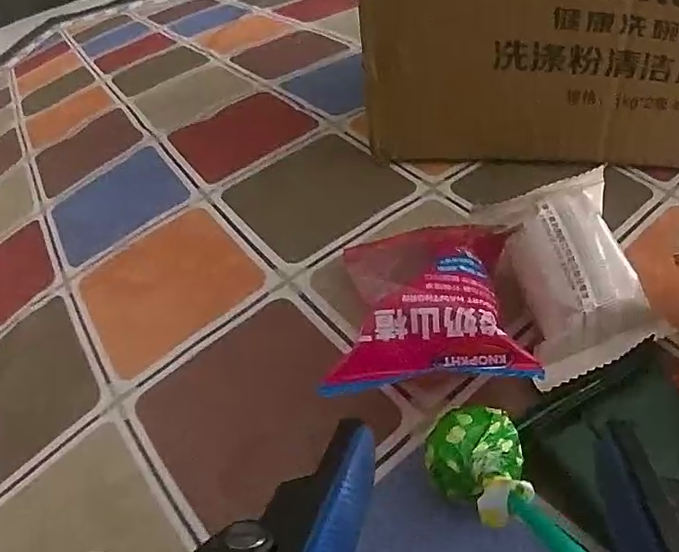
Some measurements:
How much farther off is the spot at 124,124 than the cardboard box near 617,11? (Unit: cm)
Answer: 15.5
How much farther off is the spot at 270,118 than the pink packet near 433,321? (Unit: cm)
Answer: 15.1
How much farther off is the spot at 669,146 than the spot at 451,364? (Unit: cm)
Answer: 6.8
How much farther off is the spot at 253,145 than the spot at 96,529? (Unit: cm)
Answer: 13.1
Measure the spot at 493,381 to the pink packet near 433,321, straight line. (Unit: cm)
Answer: 3.3
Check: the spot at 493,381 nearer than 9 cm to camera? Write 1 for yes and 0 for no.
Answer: 0
